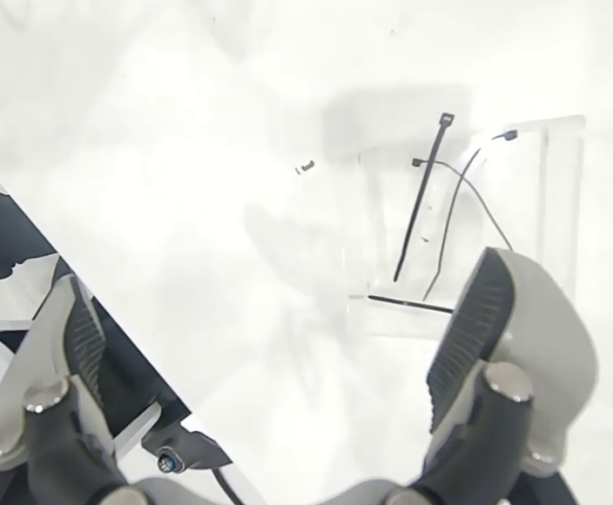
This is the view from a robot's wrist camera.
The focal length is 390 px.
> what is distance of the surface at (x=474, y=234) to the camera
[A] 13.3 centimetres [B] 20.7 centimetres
[B] 20.7 centimetres
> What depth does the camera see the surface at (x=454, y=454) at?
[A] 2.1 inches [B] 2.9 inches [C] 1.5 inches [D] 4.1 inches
[B] 2.9 inches
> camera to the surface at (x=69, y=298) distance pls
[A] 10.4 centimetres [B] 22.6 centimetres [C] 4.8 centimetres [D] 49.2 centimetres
[A] 10.4 centimetres
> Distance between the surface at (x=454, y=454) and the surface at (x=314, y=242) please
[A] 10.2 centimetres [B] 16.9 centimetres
[B] 16.9 centimetres
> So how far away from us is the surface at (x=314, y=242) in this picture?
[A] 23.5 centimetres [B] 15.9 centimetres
[A] 23.5 centimetres
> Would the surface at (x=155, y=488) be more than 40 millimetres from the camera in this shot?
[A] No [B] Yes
[B] Yes
